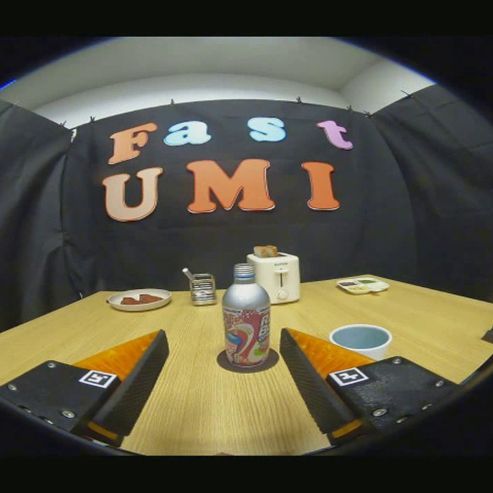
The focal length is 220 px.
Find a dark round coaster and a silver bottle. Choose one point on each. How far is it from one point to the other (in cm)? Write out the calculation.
Dark round coaster: pixel (248, 369), depth: about 28.2 cm
Silver bottle: pixel (245, 316), depth: about 27.5 cm
Difference in the image plane: about 9.9 cm
Depth difference = 28.2 - 27.5 = 0.7 cm
Distance = sqrt(difference in the image plane^2 + depth difference^2) = sqrt(9.9^2 + 0.7^2) = 9.9 cm
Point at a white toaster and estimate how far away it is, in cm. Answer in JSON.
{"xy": [274, 275], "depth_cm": 56.5}
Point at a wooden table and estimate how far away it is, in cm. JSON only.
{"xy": [197, 403], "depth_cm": 21.0}
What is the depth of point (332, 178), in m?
0.810
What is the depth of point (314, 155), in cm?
81.1
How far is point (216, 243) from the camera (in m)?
0.911
